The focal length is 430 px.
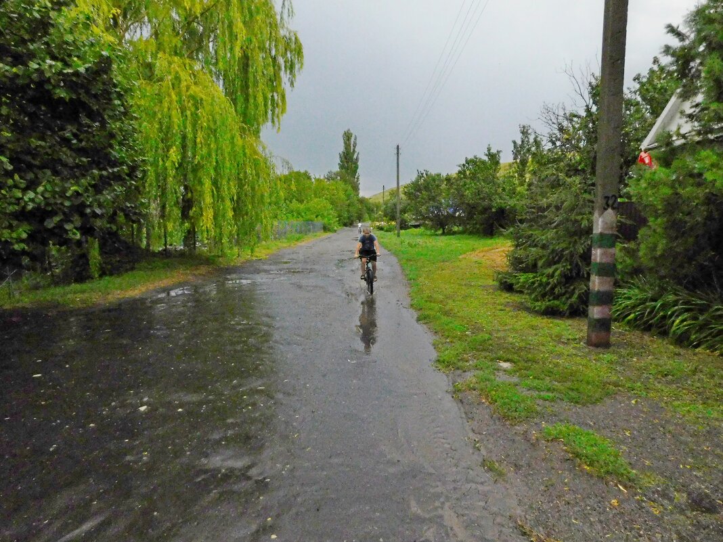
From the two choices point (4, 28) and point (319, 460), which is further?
point (4, 28)

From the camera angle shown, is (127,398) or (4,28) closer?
(127,398)

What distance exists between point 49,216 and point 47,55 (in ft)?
8.38

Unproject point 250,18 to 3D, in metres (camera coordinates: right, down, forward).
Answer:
(-3.81, -8.65, 14.70)

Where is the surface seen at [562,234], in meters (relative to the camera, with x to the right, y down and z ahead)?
(3.85, -0.70, 8.23)

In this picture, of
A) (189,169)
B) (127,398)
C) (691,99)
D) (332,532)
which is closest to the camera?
(332,532)

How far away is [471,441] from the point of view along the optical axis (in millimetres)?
3484

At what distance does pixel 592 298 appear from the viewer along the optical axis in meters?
5.81

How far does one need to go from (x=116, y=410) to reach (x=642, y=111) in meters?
17.3

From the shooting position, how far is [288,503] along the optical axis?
8.86 feet

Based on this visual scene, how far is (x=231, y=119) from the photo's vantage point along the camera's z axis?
1338cm

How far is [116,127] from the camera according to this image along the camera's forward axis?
323 inches

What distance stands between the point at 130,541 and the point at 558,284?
25.1 ft

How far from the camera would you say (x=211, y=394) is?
4410 millimetres

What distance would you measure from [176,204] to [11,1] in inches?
264

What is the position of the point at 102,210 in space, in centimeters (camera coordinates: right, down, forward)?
(-466, -110, 772)

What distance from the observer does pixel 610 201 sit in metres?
5.60

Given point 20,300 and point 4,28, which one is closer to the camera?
point 4,28

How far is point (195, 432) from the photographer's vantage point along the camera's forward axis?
3643mm

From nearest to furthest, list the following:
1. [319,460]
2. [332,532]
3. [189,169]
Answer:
[332,532] < [319,460] < [189,169]

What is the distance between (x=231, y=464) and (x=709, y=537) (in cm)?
295

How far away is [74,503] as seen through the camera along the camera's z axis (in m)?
2.73

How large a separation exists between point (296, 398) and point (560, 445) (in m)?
2.43
